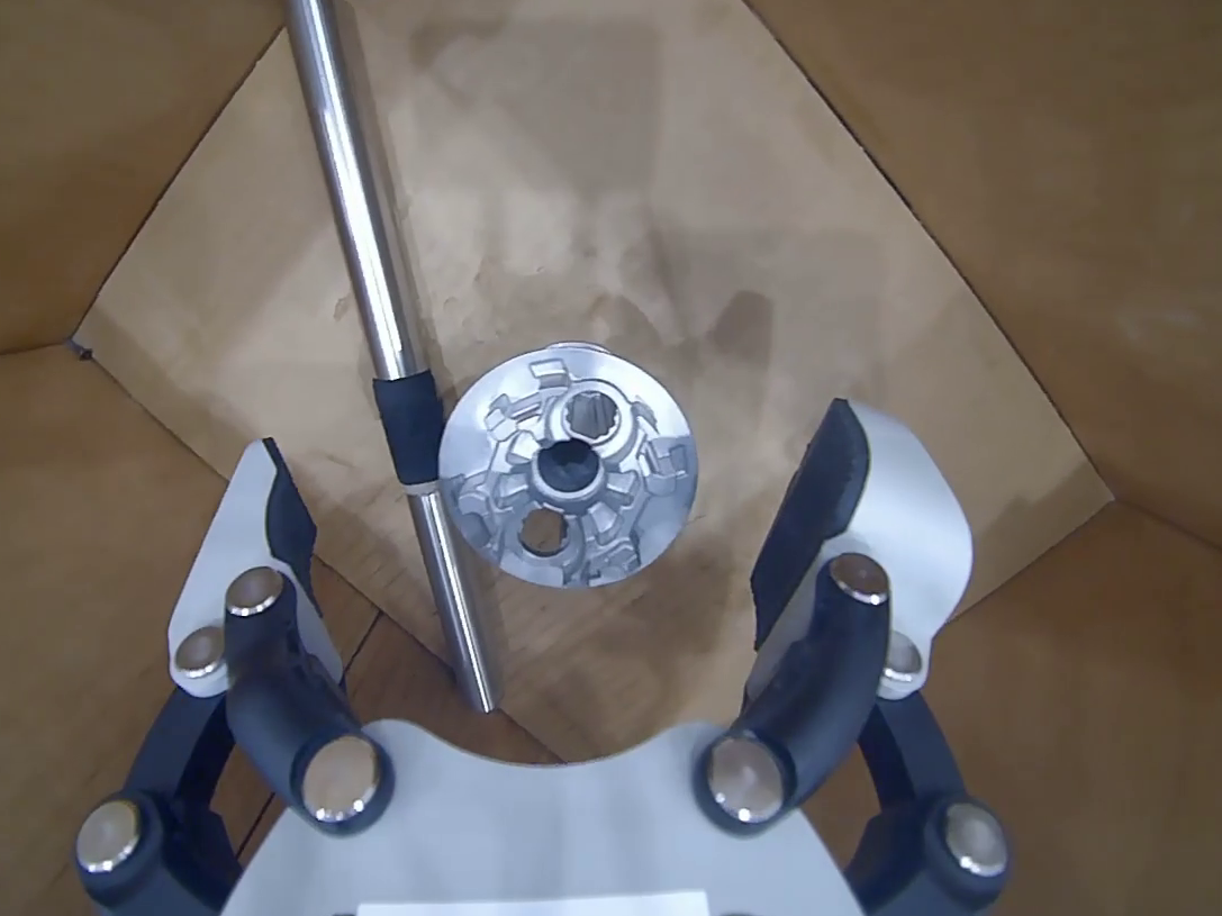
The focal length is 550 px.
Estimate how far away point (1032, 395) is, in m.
0.180
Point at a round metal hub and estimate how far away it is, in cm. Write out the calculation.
Pixel: (563, 432)
Edges: (482, 553), (655, 381)
Size in the image = √((655 - 482)² + (553 - 381)²) = 244 px
Actual size ≈ 6.7 cm
Depth = focal length · actual size / size in the image = 550 · 6.7 / 244 = 15.1 cm
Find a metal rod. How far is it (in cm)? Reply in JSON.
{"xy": [318, 19], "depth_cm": 13.7}
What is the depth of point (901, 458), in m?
0.090
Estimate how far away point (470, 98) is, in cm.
15.5
